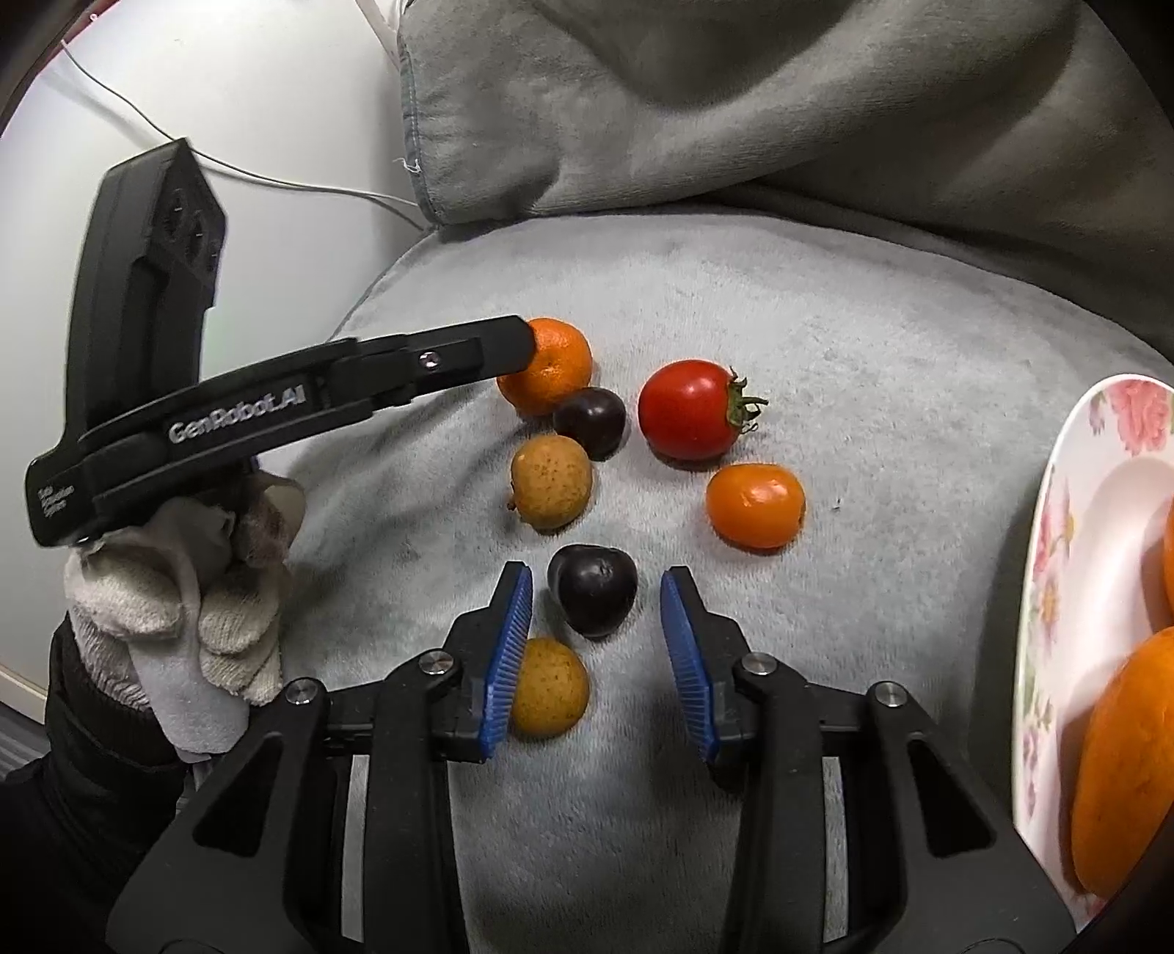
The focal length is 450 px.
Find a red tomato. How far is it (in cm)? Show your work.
Location: (690, 417)
Opposite edges: (644, 386), (739, 434)
Apparent size = √((739 − 644)² + (434 − 386)²) = 106 px
Actual size ≈ 3.2 cm
Distance = focal length × actual size / apparent size = 450 × 3.2 / 106 = 13.6 cm
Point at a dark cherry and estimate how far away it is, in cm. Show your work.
Location: (592, 597)
Opposite edges: (547, 585), (634, 599)
Apparent size = √((634 − 547)² + (599 − 585)²) = 88 px
Actual size ≈ 2.4 cm
Distance = focal length × actual size / apparent size = 450 × 2.4 / 88 = 12.3 cm
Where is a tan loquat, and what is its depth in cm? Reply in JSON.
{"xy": [547, 686], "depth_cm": 10.2}
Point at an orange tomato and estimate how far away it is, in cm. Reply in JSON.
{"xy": [755, 506], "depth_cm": 11.2}
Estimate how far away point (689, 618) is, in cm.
9.1
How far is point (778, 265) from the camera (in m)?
0.178
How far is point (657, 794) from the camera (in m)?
0.093
